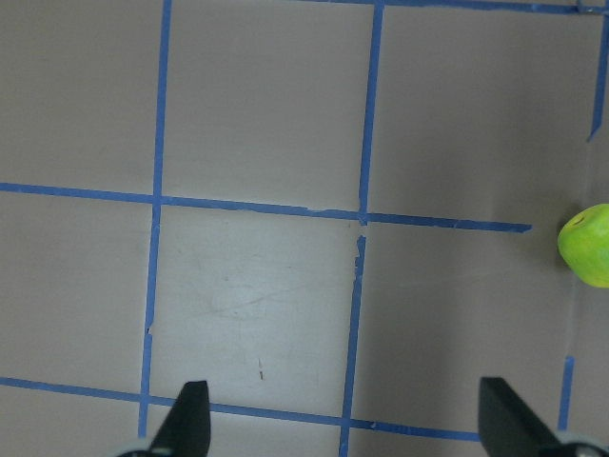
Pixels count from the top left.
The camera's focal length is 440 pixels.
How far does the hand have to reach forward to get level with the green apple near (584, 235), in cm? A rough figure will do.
27 centimeters
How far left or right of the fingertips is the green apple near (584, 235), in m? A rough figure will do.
Right: 0.25 meters
